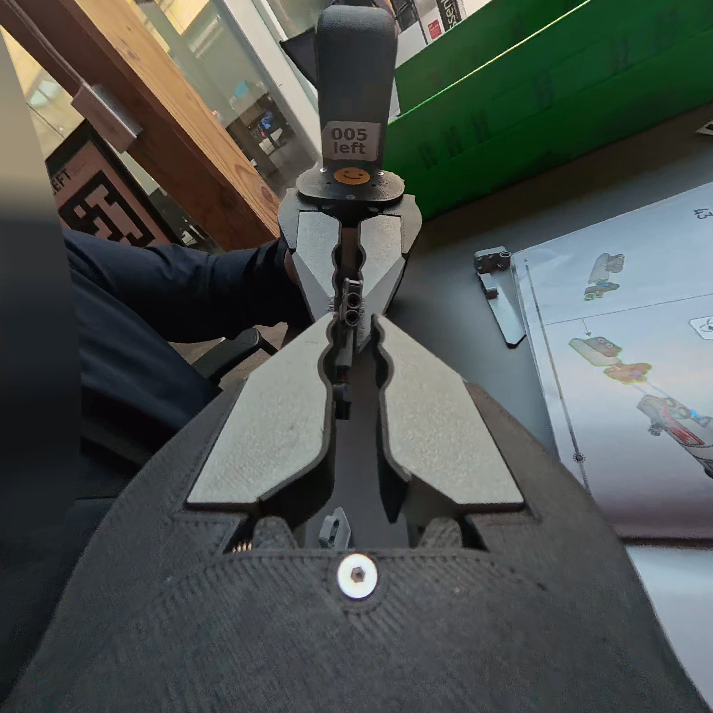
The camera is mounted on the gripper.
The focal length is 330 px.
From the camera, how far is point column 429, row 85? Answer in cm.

40

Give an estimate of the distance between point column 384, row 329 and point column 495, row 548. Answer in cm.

8

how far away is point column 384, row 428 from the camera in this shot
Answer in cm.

8

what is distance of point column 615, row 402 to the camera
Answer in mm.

136

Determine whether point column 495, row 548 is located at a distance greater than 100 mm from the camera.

No.

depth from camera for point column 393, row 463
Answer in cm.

7

